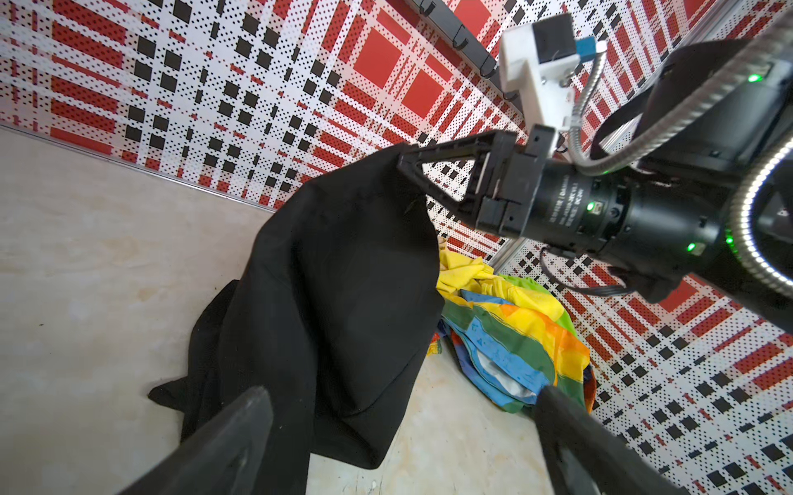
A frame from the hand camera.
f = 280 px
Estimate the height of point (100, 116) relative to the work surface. Its height is 39 mm.
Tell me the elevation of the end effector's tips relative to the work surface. The drop is 254 mm.
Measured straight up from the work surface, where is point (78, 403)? Its height is 0 mm.
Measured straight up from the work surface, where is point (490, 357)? It's 63 mm up.
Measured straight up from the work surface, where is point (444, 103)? Its height is 344 mm.
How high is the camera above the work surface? The camera is at 330 mm.
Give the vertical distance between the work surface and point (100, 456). It's 0 mm up.
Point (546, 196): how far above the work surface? It's 328 mm up.
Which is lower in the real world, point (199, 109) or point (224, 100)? It's point (199, 109).
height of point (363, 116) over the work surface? Its height is 237 mm.
